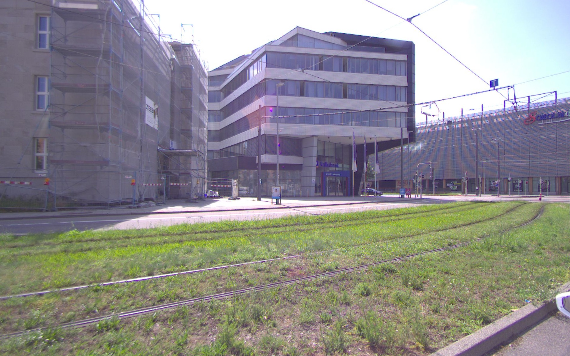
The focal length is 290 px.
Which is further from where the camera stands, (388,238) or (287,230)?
(287,230)

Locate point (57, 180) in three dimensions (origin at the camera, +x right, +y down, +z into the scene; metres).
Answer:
(-13.33, 0.03, 16.96)

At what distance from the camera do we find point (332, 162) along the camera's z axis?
155 feet

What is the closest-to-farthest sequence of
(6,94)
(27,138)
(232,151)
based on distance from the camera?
1. (27,138)
2. (6,94)
3. (232,151)

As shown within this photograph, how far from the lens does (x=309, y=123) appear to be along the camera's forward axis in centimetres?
4072

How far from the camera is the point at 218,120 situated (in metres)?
55.9

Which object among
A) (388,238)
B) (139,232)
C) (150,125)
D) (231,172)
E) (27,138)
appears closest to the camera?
(388,238)

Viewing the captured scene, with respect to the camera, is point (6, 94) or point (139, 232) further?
point (6, 94)

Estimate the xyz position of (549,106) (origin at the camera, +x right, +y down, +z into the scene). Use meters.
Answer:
(67.05, -18.02, 74.67)

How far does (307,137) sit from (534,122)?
71.8 m

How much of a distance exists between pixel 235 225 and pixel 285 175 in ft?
109

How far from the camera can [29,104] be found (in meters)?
17.0

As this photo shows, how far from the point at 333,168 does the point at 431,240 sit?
40358 millimetres

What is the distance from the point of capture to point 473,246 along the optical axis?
6.76 m

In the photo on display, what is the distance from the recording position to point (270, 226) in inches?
385

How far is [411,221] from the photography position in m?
11.2

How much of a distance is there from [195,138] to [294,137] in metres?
16.5

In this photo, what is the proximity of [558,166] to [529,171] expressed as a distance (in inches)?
225

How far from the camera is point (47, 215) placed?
41.7 feet

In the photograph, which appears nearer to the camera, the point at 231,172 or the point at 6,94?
the point at 6,94

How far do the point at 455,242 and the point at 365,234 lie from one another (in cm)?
221

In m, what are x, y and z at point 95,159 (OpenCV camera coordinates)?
(-10.33, -1.06, 15.75)

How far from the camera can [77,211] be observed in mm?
13714
